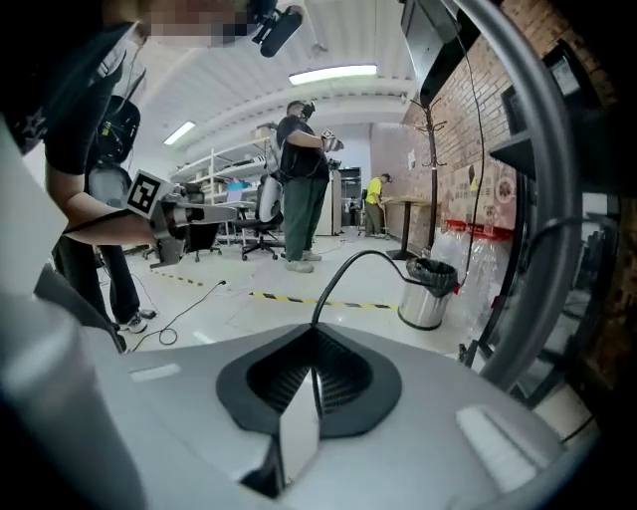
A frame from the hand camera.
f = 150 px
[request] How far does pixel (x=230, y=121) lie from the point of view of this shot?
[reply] 245 centimeters
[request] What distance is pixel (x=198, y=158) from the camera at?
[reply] 314 centimeters
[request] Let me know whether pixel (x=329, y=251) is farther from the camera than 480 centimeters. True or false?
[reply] false
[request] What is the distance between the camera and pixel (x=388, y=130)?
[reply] 292 centimeters
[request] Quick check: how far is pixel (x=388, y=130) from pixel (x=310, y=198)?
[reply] 355 centimeters
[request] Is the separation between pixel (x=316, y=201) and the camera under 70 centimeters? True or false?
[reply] false
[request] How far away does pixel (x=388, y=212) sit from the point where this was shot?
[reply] 357 centimeters
